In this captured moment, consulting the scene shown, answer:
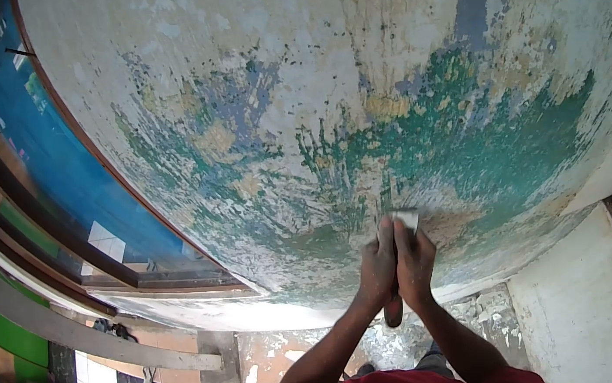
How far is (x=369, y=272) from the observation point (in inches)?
13.93

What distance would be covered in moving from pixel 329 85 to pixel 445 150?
0.531ft

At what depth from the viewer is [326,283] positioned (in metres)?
0.65

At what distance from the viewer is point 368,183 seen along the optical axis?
0.32 metres

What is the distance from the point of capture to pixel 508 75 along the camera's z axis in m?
0.19

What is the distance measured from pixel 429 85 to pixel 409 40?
52 mm

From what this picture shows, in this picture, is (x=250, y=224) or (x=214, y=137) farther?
(x=250, y=224)

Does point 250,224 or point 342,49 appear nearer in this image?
point 342,49

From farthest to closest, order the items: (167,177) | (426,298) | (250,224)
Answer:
(250,224) → (426,298) → (167,177)

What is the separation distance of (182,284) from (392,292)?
658 mm

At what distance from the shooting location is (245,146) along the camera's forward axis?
0.875 feet

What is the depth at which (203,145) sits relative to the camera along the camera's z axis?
26.2 centimetres

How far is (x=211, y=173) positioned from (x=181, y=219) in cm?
12.7

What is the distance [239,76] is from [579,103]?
1.349ft

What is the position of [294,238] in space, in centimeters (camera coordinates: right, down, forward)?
(-2.0, 7.6, 43.3)

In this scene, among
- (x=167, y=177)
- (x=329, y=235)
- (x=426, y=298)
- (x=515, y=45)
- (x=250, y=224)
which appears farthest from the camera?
(x=329, y=235)

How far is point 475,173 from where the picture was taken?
31.4 cm

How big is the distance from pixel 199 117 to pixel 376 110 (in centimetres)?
16.7

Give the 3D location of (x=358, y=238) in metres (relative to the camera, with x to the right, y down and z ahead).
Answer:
(0.089, 0.081, 0.447)

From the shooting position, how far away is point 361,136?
0.859 ft

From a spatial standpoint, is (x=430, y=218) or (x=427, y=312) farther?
(x=430, y=218)

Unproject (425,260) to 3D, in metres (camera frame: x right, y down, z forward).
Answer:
(0.161, 0.097, 0.334)

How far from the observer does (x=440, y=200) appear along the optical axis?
36.5 centimetres
